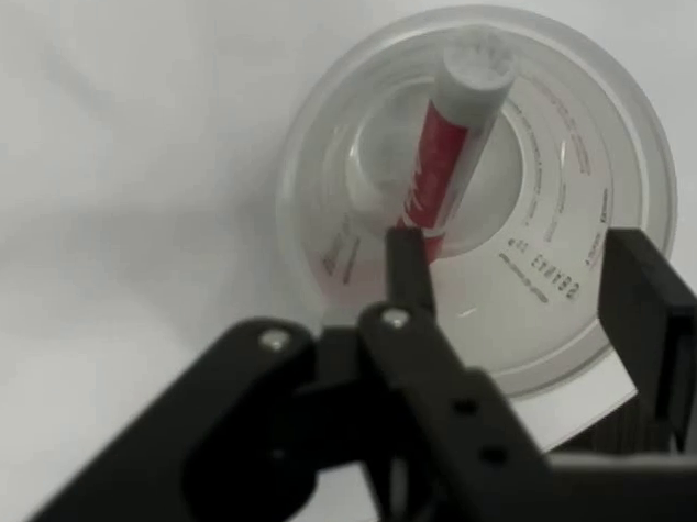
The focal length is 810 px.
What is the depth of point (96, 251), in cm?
29.7
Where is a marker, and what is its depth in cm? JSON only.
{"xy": [474, 78], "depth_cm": 18.2}
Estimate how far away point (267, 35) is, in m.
0.289
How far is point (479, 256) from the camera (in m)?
0.280
